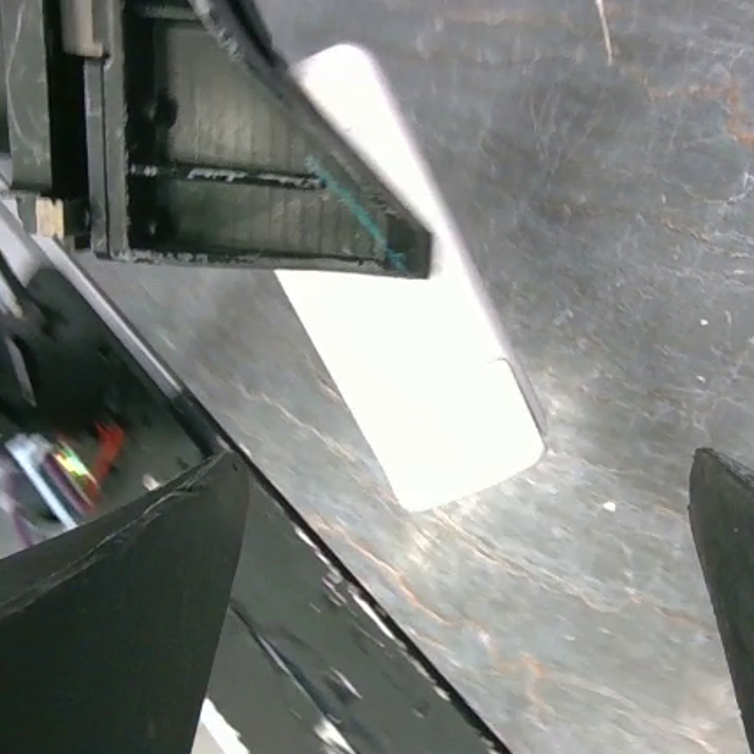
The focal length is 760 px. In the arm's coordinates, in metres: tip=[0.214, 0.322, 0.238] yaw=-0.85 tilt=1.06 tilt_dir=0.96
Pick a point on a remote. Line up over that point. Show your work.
Remote: at (426, 369)
Where the gripper would land: (660, 470)
Offset right in the image: about -0.042 m
Offset up in the image: about 0.030 m
Image right, in the arm's axes = (cos(yaw), sin(yaw)) = (cos(-0.85), sin(-0.85)) = (0.660, -0.751)
Image up, in the arm's axes = (-sin(yaw), cos(yaw)) = (0.751, 0.660)
Move = offset right * image right + offset up * image up = -0.042 * (0.660, -0.751) + 0.030 * (0.751, 0.660) = (-0.005, 0.051) m
Goal = tip + move = (0.214, 0.322) + (-0.005, 0.051) = (0.209, 0.373) m
Length of the move = sqrt((-0.005)^2 + 0.051^2) = 0.051 m
Already lined up (within 0.02 m)? 0.051 >= 0.02, so no
